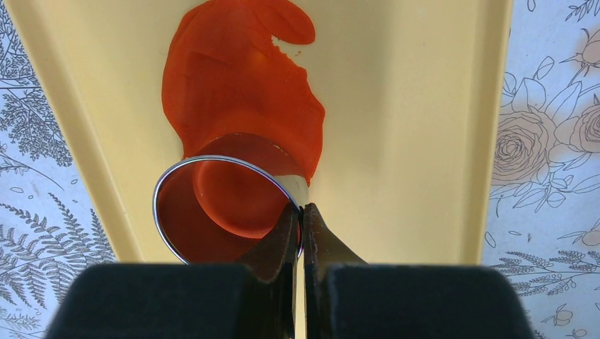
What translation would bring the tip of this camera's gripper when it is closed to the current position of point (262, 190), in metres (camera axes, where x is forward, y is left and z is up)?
(0.021, 0.021, 0.009)

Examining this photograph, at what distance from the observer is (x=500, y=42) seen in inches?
5.39

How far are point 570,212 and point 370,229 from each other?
110mm

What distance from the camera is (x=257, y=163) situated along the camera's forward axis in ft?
0.441

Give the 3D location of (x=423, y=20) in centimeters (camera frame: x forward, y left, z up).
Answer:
(13.7, -5.4, 6.9)

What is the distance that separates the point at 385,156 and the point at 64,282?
252 mm

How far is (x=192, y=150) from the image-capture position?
0.172 metres

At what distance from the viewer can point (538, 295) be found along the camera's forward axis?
0.631ft

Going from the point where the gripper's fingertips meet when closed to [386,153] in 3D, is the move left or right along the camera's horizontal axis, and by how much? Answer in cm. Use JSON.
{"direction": "right", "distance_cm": 4.5}

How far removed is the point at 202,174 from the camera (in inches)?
6.55

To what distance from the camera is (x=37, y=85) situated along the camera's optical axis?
17.0cm

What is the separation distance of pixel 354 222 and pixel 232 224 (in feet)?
0.232

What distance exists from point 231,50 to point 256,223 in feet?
0.303

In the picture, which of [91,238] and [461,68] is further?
[91,238]

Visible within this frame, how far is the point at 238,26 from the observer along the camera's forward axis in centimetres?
14.4

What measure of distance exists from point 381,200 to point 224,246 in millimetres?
91

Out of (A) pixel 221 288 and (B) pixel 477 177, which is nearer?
(A) pixel 221 288

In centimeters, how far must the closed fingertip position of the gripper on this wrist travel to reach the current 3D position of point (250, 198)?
3.7

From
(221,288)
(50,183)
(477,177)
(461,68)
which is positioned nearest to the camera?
(221,288)

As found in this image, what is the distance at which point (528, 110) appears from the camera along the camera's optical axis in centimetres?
15.0

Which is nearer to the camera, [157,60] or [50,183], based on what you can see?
[157,60]

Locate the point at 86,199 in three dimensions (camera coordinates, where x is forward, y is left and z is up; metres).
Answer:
(0.198, 0.141, -0.017)

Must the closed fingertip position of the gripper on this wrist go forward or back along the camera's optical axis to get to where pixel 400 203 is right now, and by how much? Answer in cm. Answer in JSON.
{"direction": "forward", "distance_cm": 2.5}

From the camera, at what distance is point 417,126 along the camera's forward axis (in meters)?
0.156

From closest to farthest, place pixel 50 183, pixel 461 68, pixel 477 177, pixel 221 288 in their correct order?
pixel 221 288
pixel 461 68
pixel 477 177
pixel 50 183

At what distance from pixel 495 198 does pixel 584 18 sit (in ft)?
0.298

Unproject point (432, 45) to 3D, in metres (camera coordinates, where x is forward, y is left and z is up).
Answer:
(0.141, -0.060, 0.059)
